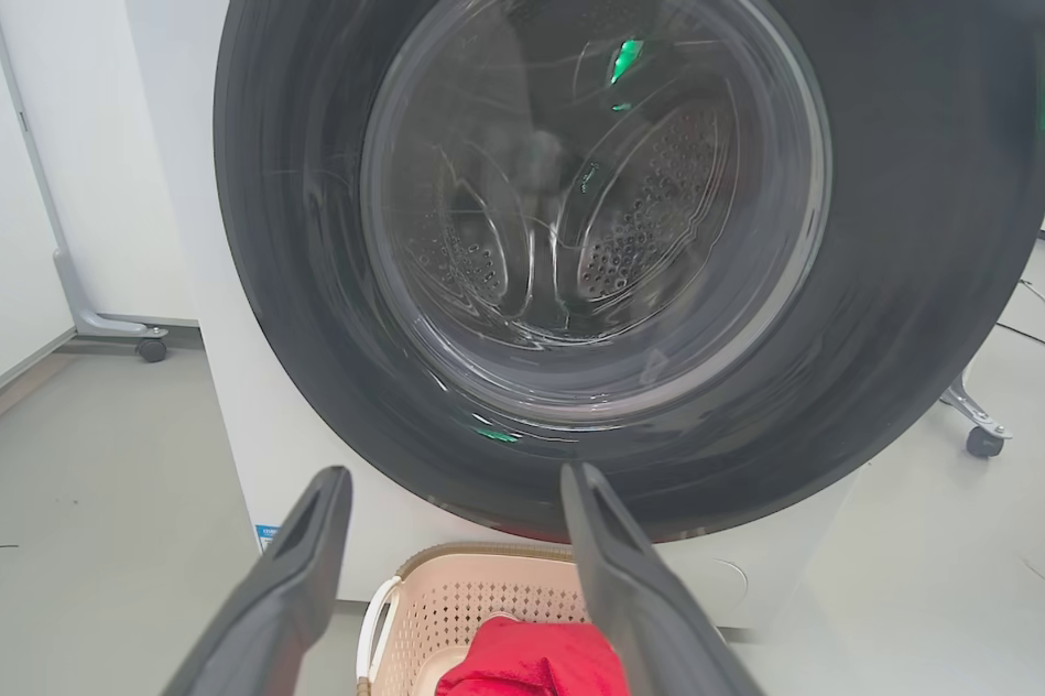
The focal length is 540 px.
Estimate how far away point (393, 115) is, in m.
0.341
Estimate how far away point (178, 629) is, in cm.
56.0
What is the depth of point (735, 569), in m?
0.497
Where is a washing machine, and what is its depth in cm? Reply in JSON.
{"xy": [611, 232], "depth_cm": 39.3}
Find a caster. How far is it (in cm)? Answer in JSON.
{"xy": [983, 444], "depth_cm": 86.8}
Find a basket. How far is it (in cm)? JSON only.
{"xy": [465, 582], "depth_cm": 50.5}
